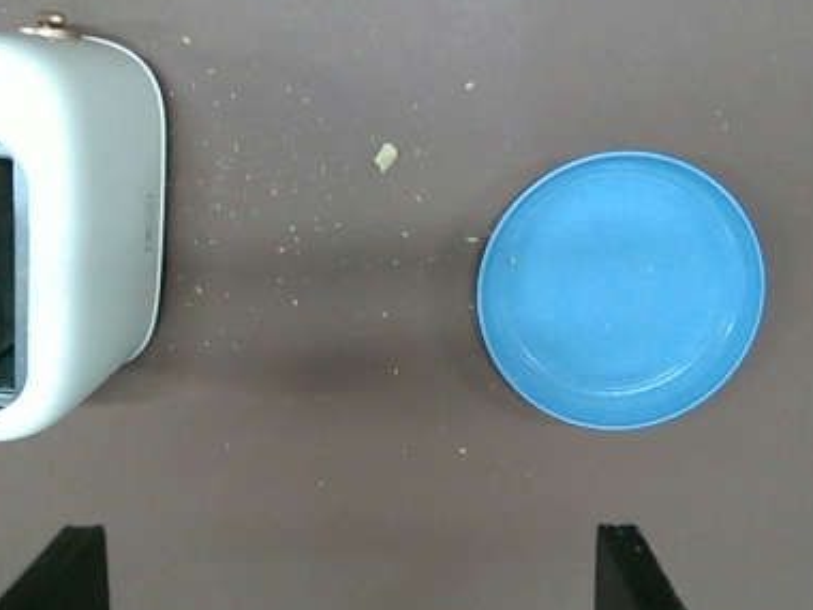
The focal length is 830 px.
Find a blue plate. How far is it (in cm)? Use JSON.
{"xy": [621, 285], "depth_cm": 58.8}
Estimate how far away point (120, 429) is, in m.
0.62
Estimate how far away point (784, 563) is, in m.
0.63
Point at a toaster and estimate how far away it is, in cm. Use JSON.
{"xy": [37, 123], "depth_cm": 42.0}
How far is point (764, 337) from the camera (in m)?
0.60
